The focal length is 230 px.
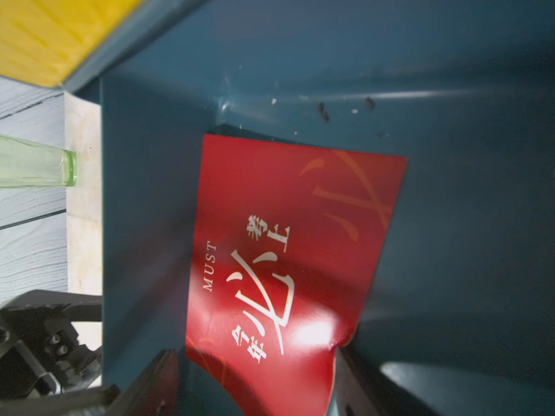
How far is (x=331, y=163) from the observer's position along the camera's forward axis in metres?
0.083

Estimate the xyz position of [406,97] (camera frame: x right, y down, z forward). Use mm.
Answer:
(37, -30, 72)

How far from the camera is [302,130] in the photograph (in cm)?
8.8

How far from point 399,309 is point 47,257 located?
658 millimetres

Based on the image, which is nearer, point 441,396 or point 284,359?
point 441,396

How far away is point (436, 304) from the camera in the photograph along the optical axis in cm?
7.1

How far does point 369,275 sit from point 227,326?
0.236ft

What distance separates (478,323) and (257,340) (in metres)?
0.078

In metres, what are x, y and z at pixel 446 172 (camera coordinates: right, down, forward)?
(0.046, -0.009, 0.069)

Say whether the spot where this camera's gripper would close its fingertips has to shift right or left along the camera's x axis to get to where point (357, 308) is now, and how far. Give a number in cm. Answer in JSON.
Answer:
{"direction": "right", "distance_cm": 3.5}

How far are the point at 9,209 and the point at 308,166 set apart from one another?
629 millimetres

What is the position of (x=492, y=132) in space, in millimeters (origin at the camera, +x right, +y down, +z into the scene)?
(53, -17, 64)

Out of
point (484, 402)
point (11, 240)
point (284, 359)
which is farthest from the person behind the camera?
point (11, 240)

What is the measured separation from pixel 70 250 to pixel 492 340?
0.614 m

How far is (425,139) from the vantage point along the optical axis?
71 mm

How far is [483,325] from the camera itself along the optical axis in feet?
0.216

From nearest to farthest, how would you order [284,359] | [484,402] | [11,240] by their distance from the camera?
[484,402], [284,359], [11,240]

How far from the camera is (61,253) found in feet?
1.532

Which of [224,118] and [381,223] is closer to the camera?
[381,223]

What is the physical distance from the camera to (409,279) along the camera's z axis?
0.242 feet

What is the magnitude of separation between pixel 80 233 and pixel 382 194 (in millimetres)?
490

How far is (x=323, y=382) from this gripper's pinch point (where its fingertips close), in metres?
0.027

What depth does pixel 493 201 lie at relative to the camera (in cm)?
6.4

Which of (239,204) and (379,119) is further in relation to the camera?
(239,204)

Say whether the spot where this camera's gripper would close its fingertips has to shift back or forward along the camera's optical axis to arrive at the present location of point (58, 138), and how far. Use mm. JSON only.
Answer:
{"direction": "forward", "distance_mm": 351}

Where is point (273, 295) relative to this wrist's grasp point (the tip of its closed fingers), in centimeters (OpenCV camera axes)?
(0.6, -2.0, 0.4)

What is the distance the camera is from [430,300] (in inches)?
2.81
